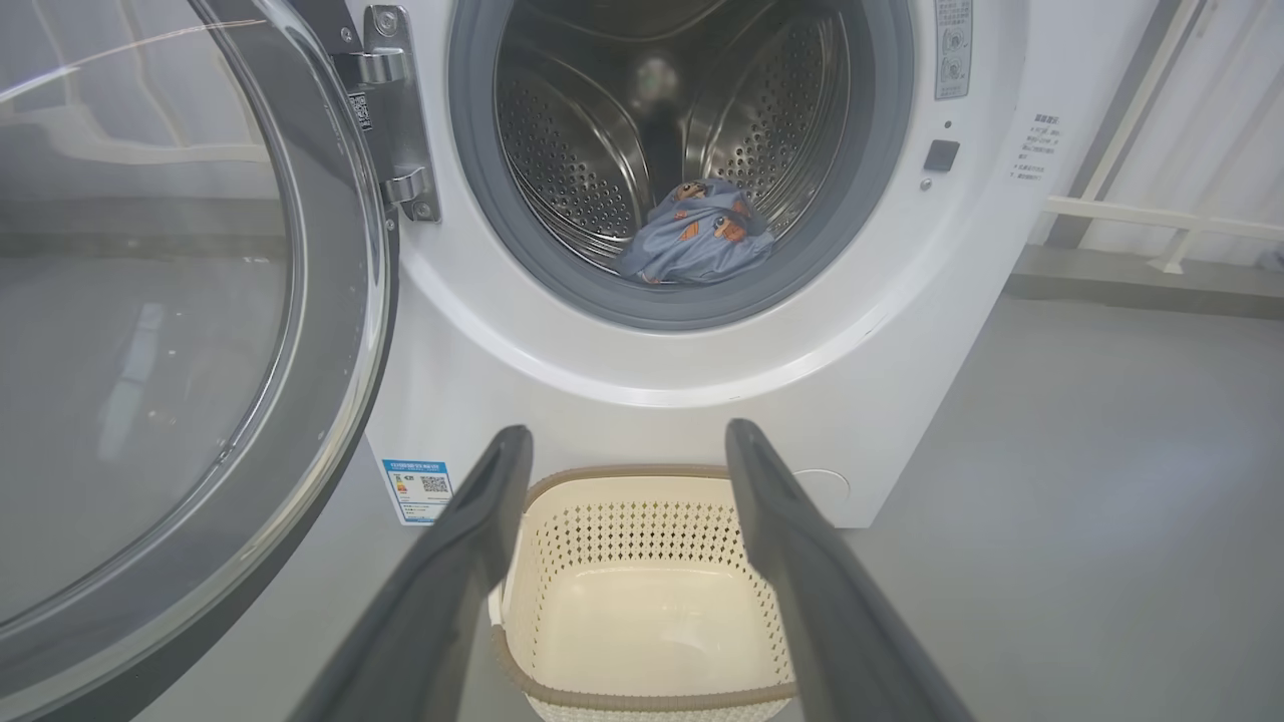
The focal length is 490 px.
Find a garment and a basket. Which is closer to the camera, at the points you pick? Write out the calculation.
Garment: at (702, 242), depth: about 45.2 cm
Basket: at (635, 615), depth: about 51.7 cm
Depths: 45.2 < 51.7
Closer to the camera: garment
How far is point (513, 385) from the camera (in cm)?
44.8
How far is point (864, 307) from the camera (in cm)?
43.0
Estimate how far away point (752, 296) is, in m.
0.424
